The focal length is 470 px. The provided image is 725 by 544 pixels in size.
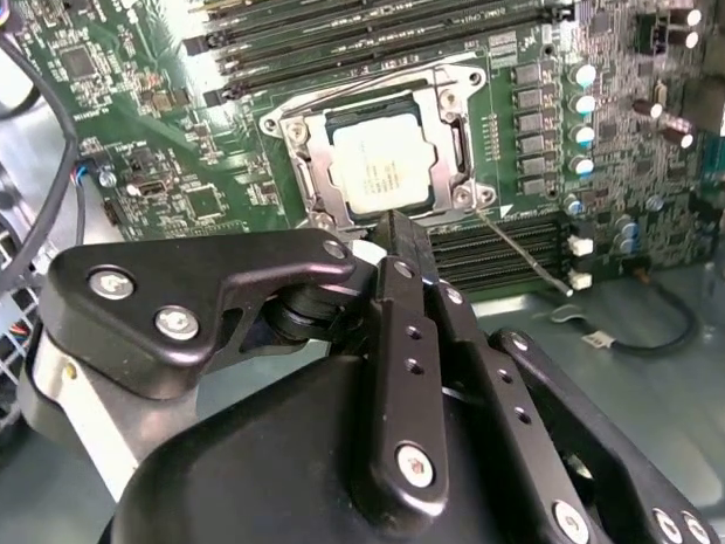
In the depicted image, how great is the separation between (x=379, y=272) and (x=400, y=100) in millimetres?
117

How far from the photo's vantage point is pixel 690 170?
0.220 m

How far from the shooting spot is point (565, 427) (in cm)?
9.8

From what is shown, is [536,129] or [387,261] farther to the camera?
[536,129]

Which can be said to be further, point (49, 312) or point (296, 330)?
point (296, 330)

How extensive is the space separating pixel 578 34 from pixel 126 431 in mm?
215

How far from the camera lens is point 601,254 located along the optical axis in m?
0.245

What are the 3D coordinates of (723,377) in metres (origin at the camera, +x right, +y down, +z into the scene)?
(0.146, 0.043, 0.186)

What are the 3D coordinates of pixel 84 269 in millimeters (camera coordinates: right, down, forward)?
(-43, 0, 72)

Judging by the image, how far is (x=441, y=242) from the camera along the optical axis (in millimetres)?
240

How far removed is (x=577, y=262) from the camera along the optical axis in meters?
0.229

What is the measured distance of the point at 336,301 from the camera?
0.361 ft

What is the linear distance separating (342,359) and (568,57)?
0.587 ft

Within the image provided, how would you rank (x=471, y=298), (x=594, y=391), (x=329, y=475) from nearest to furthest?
(x=329, y=475) → (x=594, y=391) → (x=471, y=298)

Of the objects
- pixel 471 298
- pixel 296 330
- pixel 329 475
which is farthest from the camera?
pixel 471 298

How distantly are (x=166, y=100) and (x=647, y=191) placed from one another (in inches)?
9.13

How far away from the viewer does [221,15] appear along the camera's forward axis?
0.188m

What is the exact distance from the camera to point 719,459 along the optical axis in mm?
161

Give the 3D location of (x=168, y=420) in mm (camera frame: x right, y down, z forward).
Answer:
(-29, 22, 69)

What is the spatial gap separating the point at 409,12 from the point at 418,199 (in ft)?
0.262

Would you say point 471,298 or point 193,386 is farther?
point 471,298

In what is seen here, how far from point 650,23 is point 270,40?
0.156 metres

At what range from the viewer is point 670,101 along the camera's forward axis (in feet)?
0.669
